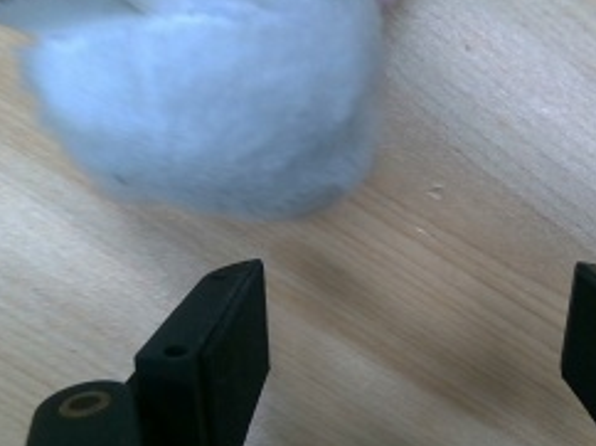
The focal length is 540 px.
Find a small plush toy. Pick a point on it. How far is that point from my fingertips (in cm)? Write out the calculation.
Where the fingertips would meet: at (415, 311), depth ~ 11.2 cm
Small plush toy: at (210, 102), depth ~ 6.6 cm
Forward = object depth - fingertip depth = 6.6 - 11.2 = -4.6 cm
Right of the fingertips ~ -2.9 cm
Down from the fingertips ~ -2.9 cm
Straight-line distance = sqrt(forward**2 + right**2 + down**2) = sqrt((-4.6)**2 + (-2.9)**2 + (-2.9)**2) = 6.2 cm
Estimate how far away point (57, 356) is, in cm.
11.6
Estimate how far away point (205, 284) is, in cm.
8.5
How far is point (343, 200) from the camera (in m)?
0.116
